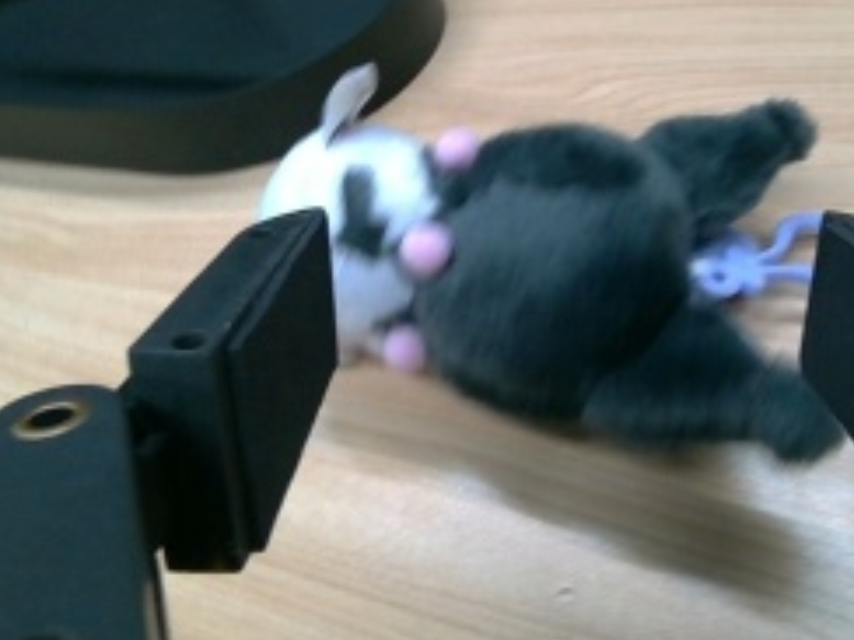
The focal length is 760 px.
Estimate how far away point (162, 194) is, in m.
0.261
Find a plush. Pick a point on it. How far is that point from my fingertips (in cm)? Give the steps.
Where the fingertips would meet: at (566, 278), depth ≈ 11.2 cm
Plush: at (551, 313), depth ≈ 14.4 cm
Ahead = object depth - fingertip depth = 14.4 - 11.2 = 3.2 cm
Right of the fingertips ≈ 0.0 cm
Down from the fingertips ≈ 0.8 cm
Straight-line distance = sqrt(ahead^2 + right^2 + down^2) = sqrt(3.2^2 + 0.0^2 + 0.8^2) = 3.3 cm
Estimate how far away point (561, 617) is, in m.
0.143
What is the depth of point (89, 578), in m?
0.049
